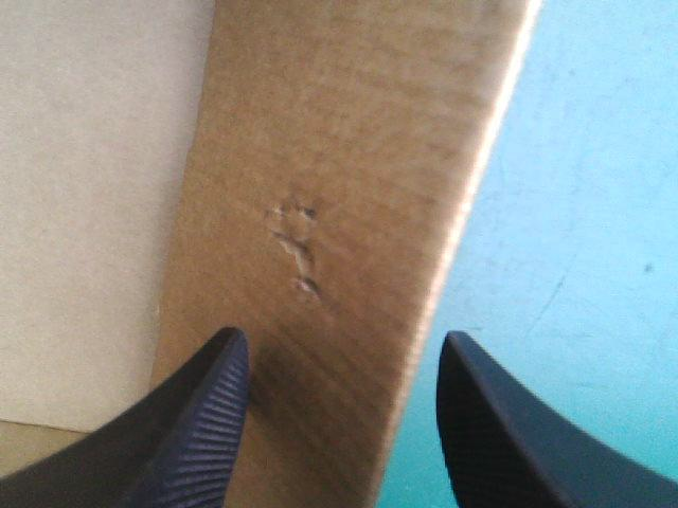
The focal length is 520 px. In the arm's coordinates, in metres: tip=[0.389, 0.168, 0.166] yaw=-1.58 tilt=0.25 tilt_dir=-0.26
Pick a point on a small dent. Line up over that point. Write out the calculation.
Small dent: pixel (295, 243)
Where the gripper would land: (343, 366)
Offset right in the picture ≈ -0.011 m
Offset up in the picture ≈ 0.029 m
Picture right, in the arm's axes = (cos(yaw), sin(yaw)) = (cos(-1.58), sin(-1.58)) = (-0.009, -1.000)
Picture up, in the arm's axes = (-sin(yaw), cos(yaw)) = (1.000, -0.009)
Move = offset right · picture right + offset up · picture up = -0.011 · (-0.009, -1.000) + 0.029 · (1.000, -0.009) = (0.029, 0.011) m
Goal = tip + move = (0.389, 0.168) + (0.029, 0.011) = (0.418, 0.179) m
Length of the move = √(0.029² + 0.011²) = 0.031 m
Lined up before moving (within 0.02 m)? 0.031 ≥ 0.02, so no
